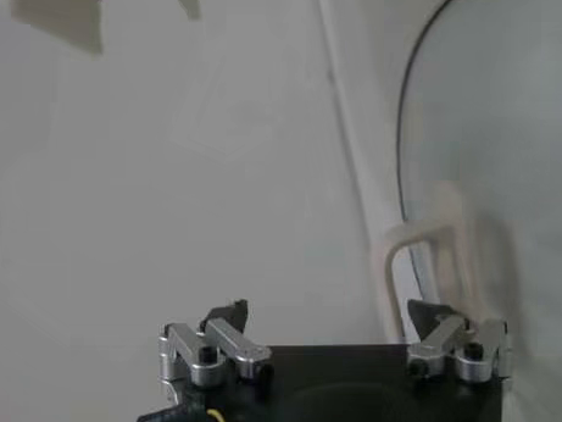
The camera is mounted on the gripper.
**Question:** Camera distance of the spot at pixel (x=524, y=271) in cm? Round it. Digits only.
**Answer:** 19

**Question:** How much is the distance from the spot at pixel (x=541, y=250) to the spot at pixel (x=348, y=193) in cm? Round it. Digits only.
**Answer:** 36

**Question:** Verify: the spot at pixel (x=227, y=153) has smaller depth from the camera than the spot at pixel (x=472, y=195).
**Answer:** no

